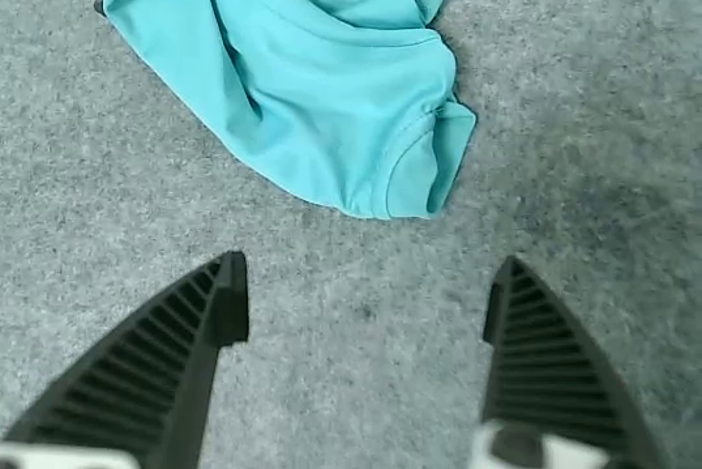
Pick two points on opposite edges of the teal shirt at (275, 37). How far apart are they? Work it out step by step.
Real span ≈ 16.0 cm
Opposite edges: (123, 37), (439, 37)
Apparent span = 439 − 123 = 316 px
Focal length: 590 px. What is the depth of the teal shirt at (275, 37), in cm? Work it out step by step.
Depth = focal length × real span / apparent span = 590 × 16.0 / 316 = 29.9 cm
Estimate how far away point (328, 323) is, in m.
0.282
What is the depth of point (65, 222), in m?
0.330
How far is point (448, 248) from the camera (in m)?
0.277
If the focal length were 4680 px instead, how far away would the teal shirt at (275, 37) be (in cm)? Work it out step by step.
Depth = focal length × real span / apparent span = 4680 × 16.0 / 316 = 237.0 cm
